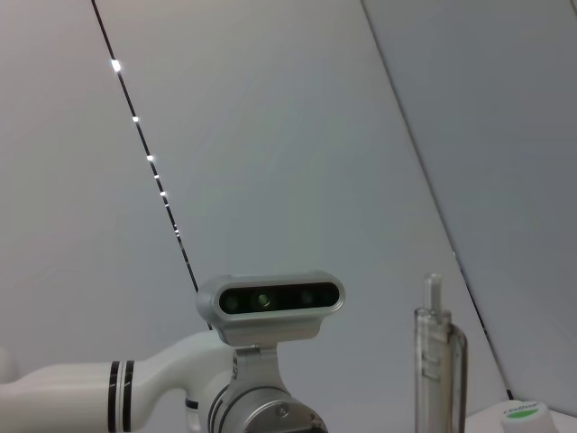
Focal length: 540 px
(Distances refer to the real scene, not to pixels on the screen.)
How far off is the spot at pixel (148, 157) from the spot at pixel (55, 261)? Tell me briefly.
I'd say 18.8 cm.
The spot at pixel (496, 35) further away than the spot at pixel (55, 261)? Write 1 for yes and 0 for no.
0
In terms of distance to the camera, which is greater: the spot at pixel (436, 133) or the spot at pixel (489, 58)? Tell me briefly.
The spot at pixel (436, 133) is further away.
